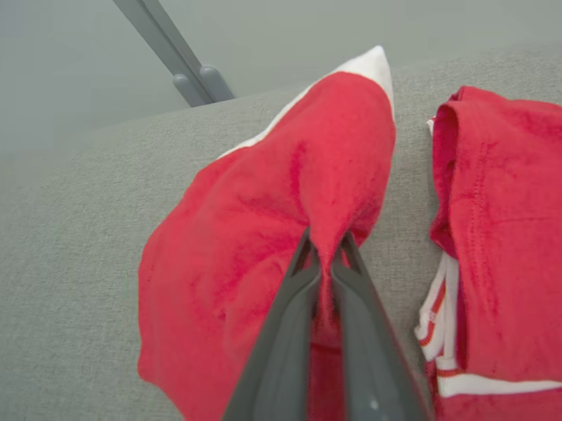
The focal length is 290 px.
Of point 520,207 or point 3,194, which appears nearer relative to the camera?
point 520,207

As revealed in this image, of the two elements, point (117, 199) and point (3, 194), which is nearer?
point (117, 199)

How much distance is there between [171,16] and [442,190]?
0.586 meters

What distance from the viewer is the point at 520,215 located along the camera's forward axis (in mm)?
135

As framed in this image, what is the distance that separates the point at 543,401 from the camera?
0.372ft

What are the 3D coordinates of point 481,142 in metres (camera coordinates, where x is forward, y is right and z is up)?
(0.148, 0.112, 0.038)

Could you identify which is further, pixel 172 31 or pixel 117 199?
pixel 172 31

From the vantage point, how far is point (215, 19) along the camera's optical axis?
1.753 ft

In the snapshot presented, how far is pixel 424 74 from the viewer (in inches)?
9.81

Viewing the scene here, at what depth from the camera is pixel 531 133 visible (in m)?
0.149

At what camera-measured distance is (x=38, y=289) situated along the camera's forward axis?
0.260 m

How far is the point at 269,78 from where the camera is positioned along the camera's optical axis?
63.2 centimetres

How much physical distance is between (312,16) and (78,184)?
0.452 meters

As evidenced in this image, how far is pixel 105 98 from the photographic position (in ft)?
2.403

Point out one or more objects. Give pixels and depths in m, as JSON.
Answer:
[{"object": "red garment", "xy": [234, 251], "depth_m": 0.128}]

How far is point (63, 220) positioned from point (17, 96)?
694mm

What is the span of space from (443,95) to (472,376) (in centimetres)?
20.8

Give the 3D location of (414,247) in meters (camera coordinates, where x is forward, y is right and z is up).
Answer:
(0.171, 0.083, -0.023)
